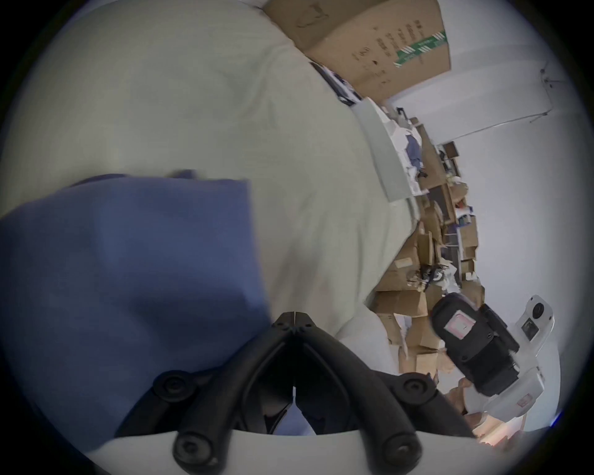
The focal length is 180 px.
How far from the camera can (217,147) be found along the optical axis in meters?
0.122

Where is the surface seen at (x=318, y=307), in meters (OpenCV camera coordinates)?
(0.021, 0.067, 0.162)

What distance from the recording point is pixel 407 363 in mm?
1005

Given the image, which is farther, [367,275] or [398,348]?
[398,348]

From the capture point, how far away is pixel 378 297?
106.0 centimetres

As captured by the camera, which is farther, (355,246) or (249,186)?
(355,246)

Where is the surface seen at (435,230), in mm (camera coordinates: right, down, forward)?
(1107, -63, 1125)

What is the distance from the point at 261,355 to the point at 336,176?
0.228 m

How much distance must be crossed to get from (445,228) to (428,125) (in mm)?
1574

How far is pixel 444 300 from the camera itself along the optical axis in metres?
0.094

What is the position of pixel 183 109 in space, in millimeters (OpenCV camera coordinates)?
(-98, -111, 103)

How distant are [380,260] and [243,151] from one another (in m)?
0.262

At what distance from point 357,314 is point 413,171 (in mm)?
456

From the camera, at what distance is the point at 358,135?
342 millimetres

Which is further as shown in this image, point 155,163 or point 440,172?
point 440,172

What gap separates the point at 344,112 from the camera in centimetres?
33.2

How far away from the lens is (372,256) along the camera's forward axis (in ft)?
0.845

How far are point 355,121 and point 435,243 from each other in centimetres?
118.1

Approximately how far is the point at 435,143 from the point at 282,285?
2.769m

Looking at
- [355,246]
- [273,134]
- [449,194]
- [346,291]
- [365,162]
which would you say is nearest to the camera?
[273,134]

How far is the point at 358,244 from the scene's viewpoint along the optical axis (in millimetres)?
234

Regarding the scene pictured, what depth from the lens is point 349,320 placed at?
201 millimetres

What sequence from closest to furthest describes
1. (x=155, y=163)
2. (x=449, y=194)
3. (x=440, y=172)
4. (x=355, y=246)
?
1. (x=155, y=163)
2. (x=355, y=246)
3. (x=440, y=172)
4. (x=449, y=194)
